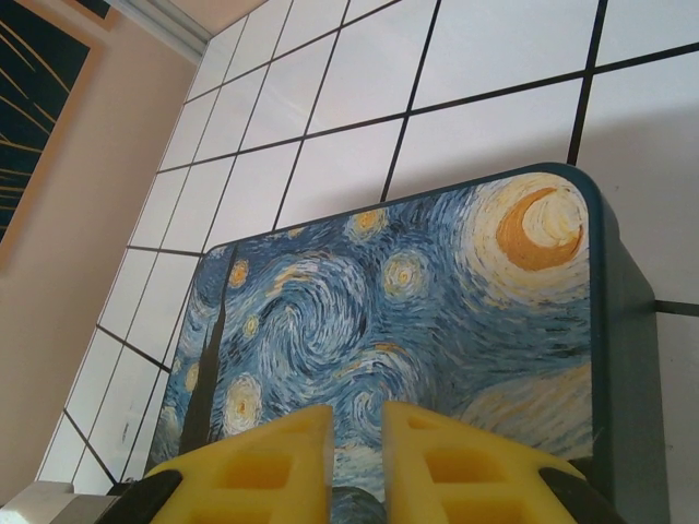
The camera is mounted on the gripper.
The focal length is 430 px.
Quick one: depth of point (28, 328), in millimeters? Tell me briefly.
Maybe 520 mm.
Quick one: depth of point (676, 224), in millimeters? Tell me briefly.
Maybe 145 mm.
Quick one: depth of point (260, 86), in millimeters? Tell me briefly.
Maybe 414 mm.
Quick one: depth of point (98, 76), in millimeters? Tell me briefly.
Maybe 564 mm.
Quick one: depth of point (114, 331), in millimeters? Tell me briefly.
Maybe 464 mm.
